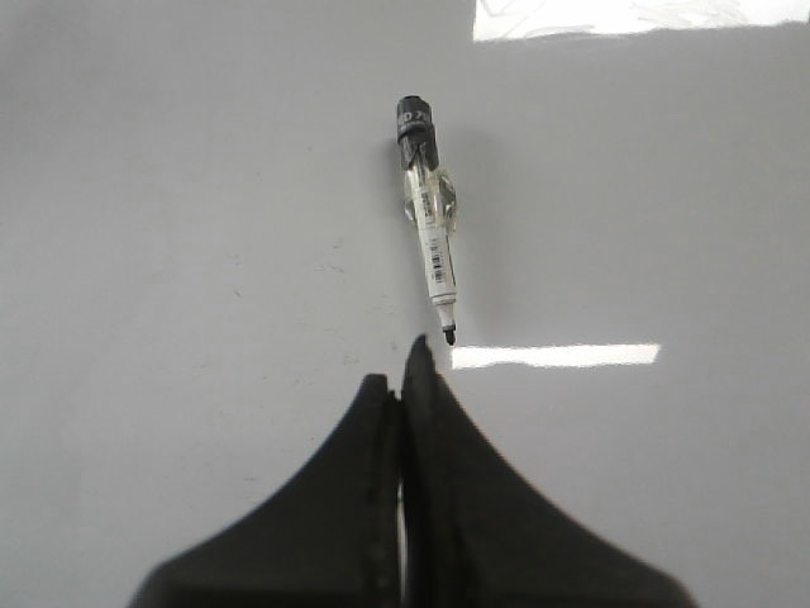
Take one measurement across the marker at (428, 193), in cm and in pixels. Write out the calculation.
True size ≈ 13.0 cm
Edges: (418, 96), (445, 338)
Size in the image = √((445 − 418)² + (338 − 96)²) = 244 px
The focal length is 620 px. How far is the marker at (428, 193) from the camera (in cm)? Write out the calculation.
Distance from the camera = focal length × true size ÷ size in the image = 620 × 13.0 ÷ 244 = 33.0 cm
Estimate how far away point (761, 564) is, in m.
0.319
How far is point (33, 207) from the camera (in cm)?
35.6
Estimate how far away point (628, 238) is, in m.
0.347
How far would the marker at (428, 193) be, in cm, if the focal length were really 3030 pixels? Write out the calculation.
Distance from the camera = focal length × true size ÷ size in the image = 3030 × 13.0 ÷ 244 = 161.4 cm
